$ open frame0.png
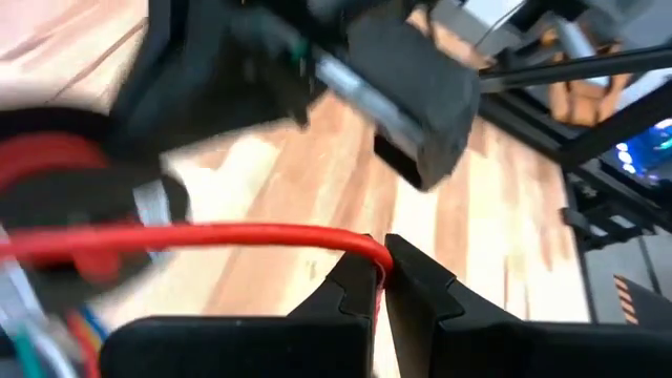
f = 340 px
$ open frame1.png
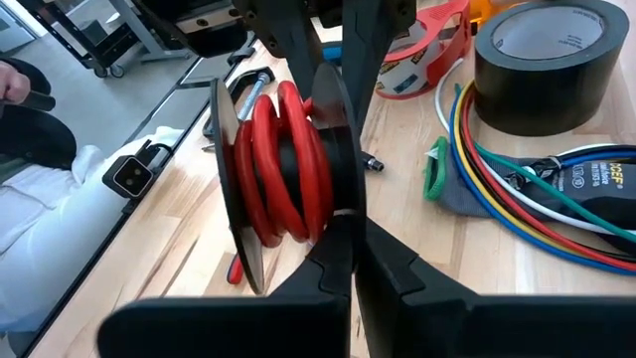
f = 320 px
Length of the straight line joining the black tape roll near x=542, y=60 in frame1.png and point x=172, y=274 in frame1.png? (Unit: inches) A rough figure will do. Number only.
16
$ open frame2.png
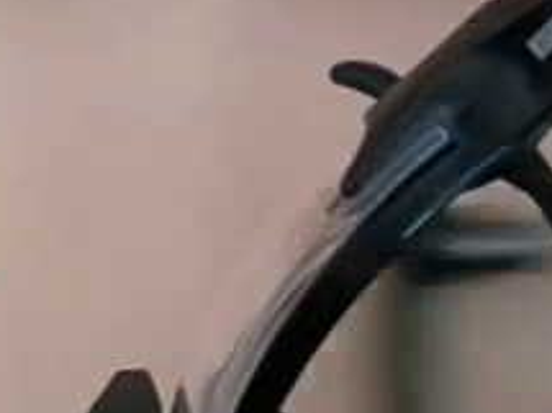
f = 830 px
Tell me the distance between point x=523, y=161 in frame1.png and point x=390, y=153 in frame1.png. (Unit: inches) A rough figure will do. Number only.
5
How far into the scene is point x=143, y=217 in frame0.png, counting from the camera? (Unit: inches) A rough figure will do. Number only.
4
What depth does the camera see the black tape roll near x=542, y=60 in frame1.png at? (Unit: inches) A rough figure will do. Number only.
10
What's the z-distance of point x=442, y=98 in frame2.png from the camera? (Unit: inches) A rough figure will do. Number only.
3
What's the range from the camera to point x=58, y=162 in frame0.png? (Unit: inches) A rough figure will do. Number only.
4
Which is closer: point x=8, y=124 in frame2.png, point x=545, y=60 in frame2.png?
point x=545, y=60 in frame2.png
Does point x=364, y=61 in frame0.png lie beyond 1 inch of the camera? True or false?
True
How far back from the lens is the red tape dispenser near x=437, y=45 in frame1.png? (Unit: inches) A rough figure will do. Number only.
14
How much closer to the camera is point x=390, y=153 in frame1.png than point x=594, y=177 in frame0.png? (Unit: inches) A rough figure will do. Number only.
8
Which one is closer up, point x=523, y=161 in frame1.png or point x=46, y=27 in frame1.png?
point x=523, y=161 in frame1.png
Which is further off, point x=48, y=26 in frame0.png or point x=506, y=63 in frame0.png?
point x=506, y=63 in frame0.png
